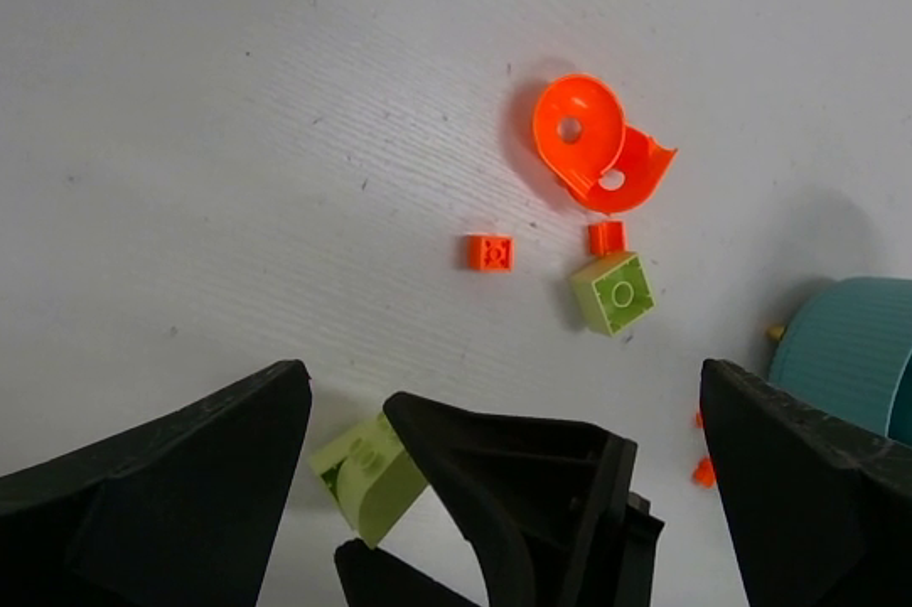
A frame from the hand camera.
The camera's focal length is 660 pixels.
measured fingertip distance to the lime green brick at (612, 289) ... 18.4 centimetres
